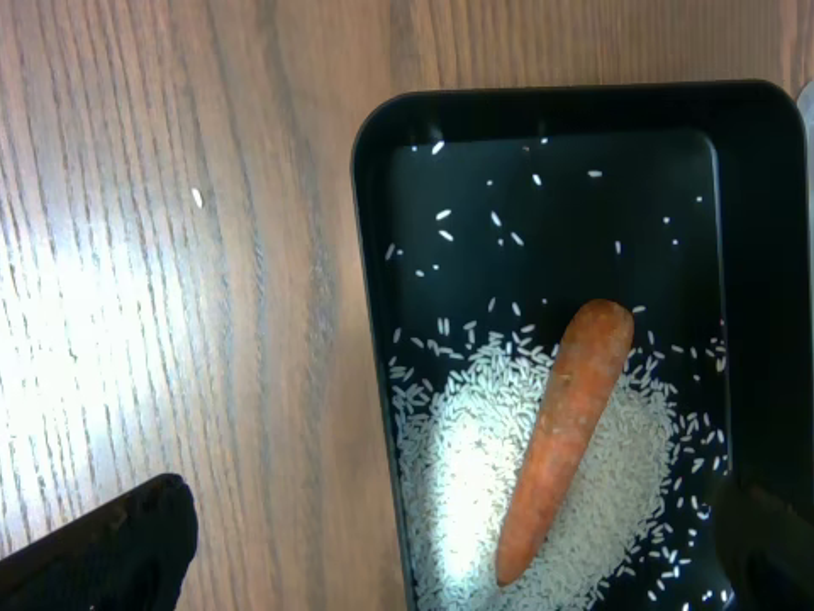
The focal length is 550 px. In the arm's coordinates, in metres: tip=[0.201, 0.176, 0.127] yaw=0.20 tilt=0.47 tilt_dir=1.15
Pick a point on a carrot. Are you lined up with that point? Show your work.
Carrot: at (597, 341)
Where the gripper would land: (351, 361)
Offset right in the picture ~ 0.095 m
Offset up in the picture ~ 0.010 m
Picture right, in the arm's axes = (cos(yaw), sin(yaw)) = (cos(0.20), sin(0.20)) = (0.980, 0.199)
Picture up, in the arm's axes = (-sin(yaw), cos(yaw)) = (-0.199, 0.980)
Move = offset right * picture right + offset up * picture up = 0.095 * (0.980, 0.199) + 0.010 * (-0.199, 0.980) = (0.091, 0.029) m
Goal = tip + move = (0.201, 0.176) + (0.091, 0.029) = (0.292, 0.205) m
Length of the move = sqrt(0.091**2 + 0.029**2) = 0.096 m
Lined up (within 0.02 m)? 0.096 >= 0.02, so no
